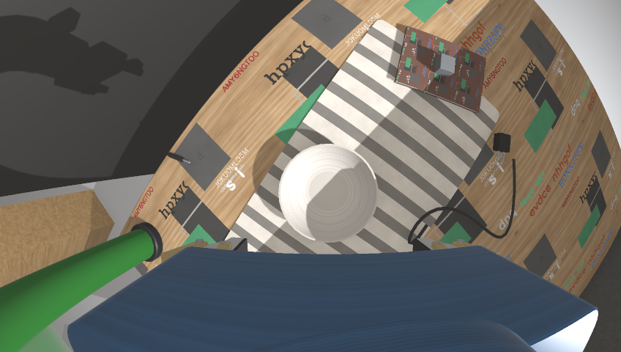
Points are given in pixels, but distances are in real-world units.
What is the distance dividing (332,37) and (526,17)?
483 millimetres

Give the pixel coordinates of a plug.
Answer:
[177, 158]

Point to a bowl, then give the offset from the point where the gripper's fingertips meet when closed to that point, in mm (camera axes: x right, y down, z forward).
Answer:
(328, 193), offset (18, -14, 288)

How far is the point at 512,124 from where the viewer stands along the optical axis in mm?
393

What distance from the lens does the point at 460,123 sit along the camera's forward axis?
15.93 inches

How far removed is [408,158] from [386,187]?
6.4 centimetres

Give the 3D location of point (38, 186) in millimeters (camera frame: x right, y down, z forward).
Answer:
(-674, 26, 371)

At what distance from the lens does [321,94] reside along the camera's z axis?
426 millimetres

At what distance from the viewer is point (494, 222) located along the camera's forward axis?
1.358 ft

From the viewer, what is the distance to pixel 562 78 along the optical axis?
1.190 ft

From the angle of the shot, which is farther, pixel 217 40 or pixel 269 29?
pixel 269 29

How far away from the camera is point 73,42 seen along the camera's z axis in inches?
10.59

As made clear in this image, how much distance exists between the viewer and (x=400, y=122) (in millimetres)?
417

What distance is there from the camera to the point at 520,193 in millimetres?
403

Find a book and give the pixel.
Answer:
(435, 84)

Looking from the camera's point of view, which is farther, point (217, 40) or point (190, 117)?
point (190, 117)

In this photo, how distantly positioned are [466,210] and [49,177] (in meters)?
0.950

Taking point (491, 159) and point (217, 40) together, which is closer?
point (491, 159)

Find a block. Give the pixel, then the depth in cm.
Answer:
(444,65), 36.1 cm

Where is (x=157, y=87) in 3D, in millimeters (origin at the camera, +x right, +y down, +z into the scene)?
(-417, -240, 578)

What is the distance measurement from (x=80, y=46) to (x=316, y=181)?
0.521 metres
